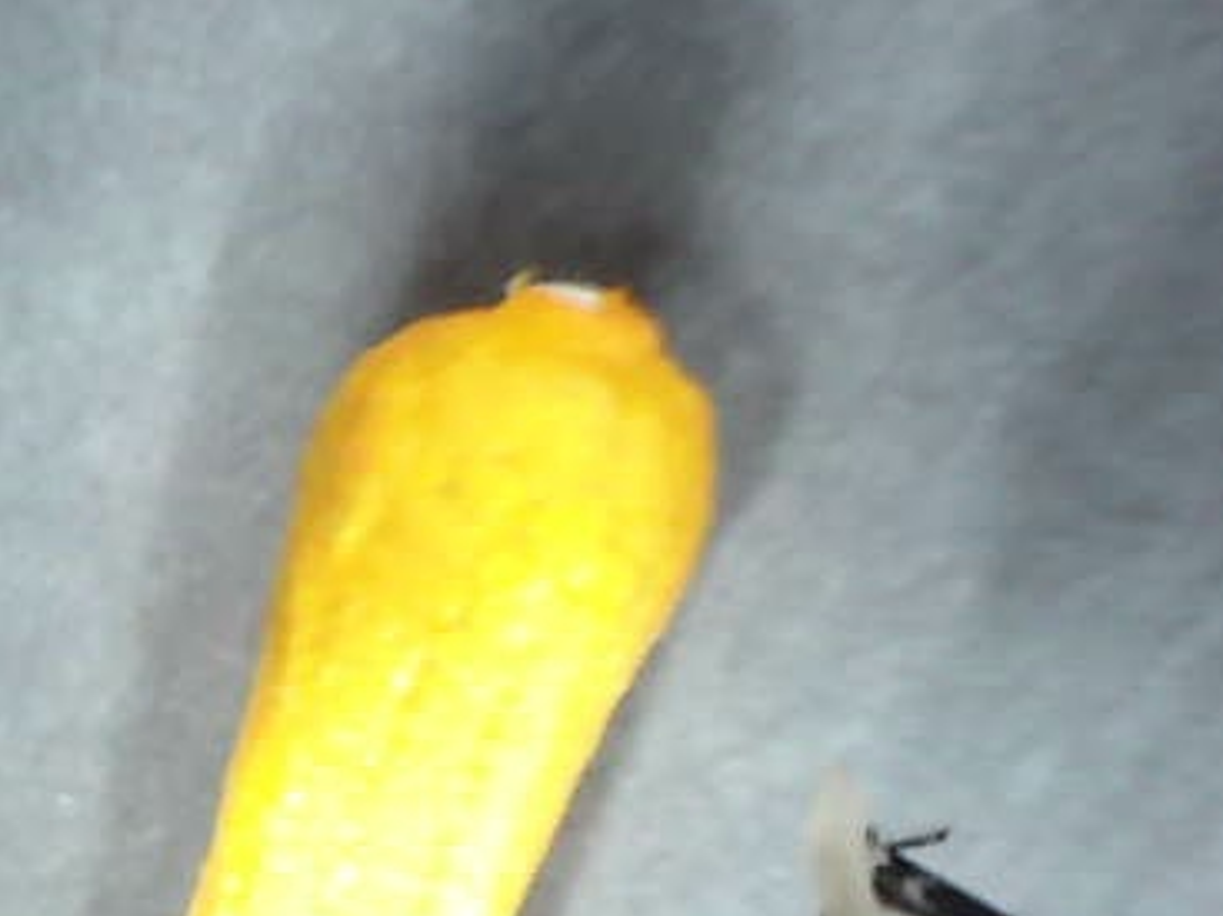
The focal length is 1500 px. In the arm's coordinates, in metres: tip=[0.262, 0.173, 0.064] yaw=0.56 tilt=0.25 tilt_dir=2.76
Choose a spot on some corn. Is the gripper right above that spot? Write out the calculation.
Corn: pixel (511, 464)
Where the gripper would land: (418, 798)
Error right in the picture ≈ 0.009 m
Error up in the picture ≈ 0.035 m
Picture right, in the arm's axes = (cos(yaw), sin(yaw)) = (cos(0.56), sin(0.56)) = (0.847, 0.531)
Picture up, in the arm's axes = (-sin(yaw), cos(yaw)) = (-0.531, 0.847)
Move = error right * picture right + error up * picture up = 0.009 * (0.847, 0.531) + 0.035 * (-0.531, 0.847) = (-0.011, 0.034) m
Goal = tip + move = (0.262, 0.173) + (-0.011, 0.034) = (0.251, 0.207) m
Length of the move = sqrt((-0.011)^2 + 0.034^2) = 0.036 m
Lined up (within 0.02 m)? 0.036 >= 0.02, so no
